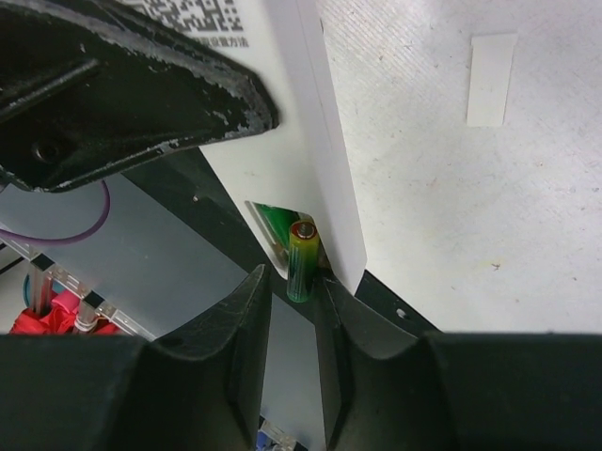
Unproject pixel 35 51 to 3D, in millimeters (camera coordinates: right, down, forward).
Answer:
(-54, -36, 75)

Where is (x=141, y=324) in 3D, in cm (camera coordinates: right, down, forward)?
(-31.2, 19.9, 72.9)

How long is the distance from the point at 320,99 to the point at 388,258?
1.052 feet

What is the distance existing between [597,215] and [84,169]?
13.18 inches

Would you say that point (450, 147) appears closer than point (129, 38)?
No

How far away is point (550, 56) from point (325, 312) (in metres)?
0.238

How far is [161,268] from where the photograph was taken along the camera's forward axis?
57.1 cm

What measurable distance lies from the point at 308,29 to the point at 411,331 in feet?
1.388

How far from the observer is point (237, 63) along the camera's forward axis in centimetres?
6.8

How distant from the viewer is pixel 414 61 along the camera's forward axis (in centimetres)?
26.3

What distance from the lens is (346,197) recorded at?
0.113 m

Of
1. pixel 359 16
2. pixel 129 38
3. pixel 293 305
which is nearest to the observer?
pixel 129 38

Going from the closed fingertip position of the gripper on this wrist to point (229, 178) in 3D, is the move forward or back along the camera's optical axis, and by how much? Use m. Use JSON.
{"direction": "back", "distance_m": 0.042}

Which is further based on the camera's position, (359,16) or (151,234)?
(151,234)

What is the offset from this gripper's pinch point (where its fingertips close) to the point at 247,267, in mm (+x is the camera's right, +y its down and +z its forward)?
(-64, 37, 333)

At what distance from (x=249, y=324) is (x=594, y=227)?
31.1 centimetres

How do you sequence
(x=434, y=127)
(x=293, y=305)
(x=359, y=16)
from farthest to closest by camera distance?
1. (x=293, y=305)
2. (x=434, y=127)
3. (x=359, y=16)

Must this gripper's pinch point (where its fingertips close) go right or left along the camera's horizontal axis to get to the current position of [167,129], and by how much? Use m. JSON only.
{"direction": "left", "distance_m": 0.027}

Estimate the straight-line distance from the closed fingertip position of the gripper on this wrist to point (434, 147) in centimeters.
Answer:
20.0

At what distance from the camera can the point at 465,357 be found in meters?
0.032

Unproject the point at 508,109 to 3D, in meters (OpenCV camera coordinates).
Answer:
(0.147, -0.081, 0.257)

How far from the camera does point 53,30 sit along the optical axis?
0.223ft

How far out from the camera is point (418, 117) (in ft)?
0.937

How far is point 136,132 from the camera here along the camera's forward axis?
0.089 metres

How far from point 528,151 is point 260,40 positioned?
0.271 m

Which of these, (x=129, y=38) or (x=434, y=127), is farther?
(x=434, y=127)

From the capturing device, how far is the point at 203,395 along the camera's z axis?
5.2 cm
